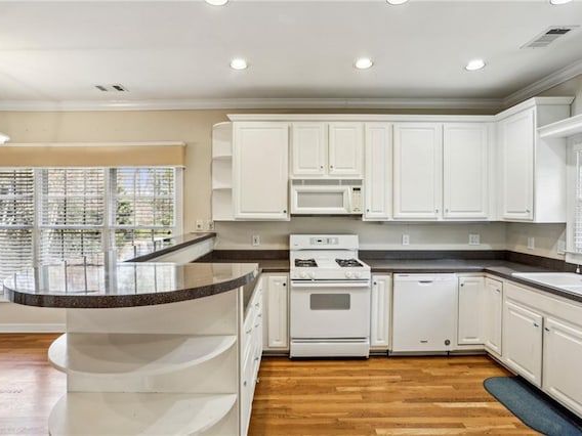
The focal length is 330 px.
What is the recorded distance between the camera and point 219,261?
3.61 meters

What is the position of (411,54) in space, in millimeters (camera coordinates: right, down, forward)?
(985, -1335, 2635)

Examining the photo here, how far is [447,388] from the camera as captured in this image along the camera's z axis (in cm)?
262

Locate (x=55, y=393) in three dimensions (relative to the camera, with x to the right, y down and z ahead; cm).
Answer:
(-186, 139, 267)

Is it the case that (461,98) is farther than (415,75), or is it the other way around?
(461,98)

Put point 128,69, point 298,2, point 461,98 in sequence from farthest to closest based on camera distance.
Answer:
point 461,98 > point 128,69 > point 298,2

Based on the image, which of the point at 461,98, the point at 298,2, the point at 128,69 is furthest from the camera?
the point at 461,98

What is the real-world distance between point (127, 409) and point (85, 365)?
312 mm

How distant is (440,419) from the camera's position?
7.34 ft

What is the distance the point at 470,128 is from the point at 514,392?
2.48 metres

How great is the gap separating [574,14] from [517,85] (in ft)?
4.17

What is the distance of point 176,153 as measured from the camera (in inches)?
149

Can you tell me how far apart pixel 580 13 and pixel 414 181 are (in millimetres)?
1748

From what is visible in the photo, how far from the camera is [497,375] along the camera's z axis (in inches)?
110

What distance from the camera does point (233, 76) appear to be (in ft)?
10.2

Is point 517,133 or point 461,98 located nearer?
point 517,133

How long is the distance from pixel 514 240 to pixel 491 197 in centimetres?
62

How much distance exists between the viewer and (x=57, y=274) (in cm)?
149

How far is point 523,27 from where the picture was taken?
7.22ft

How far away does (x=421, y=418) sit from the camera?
225cm

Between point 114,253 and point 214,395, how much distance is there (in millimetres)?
1352

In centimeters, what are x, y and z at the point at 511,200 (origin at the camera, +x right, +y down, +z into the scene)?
(217, -18, 314)
